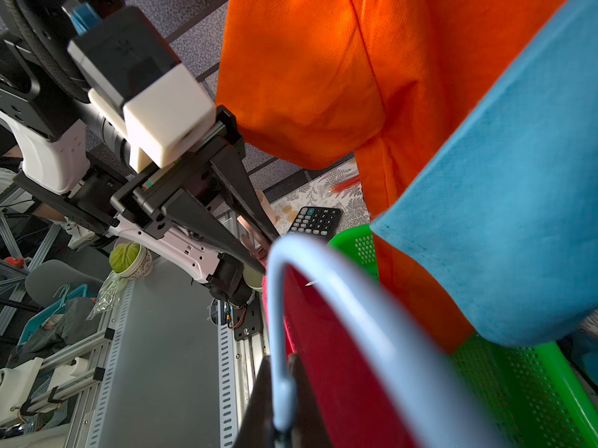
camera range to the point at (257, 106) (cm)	21.1
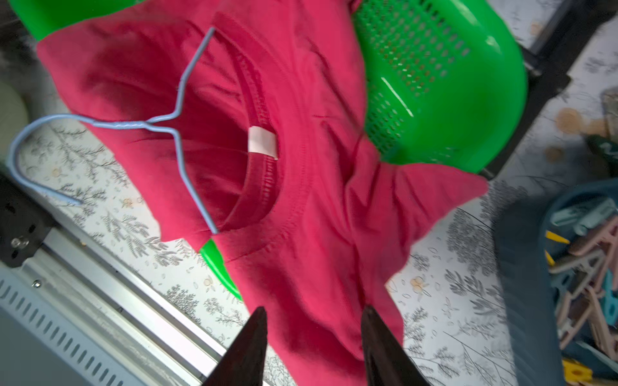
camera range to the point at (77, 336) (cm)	25.9
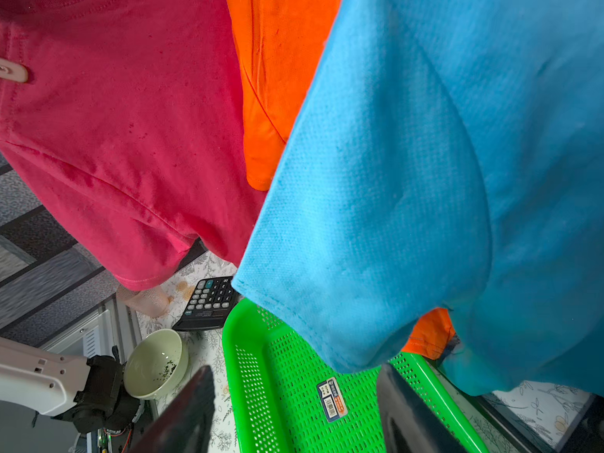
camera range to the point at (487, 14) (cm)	6.9
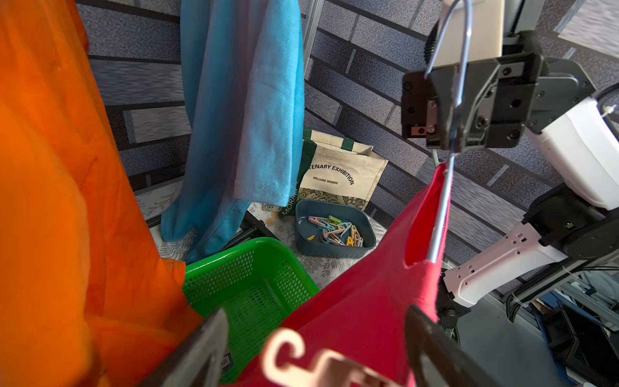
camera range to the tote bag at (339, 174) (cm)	64.2
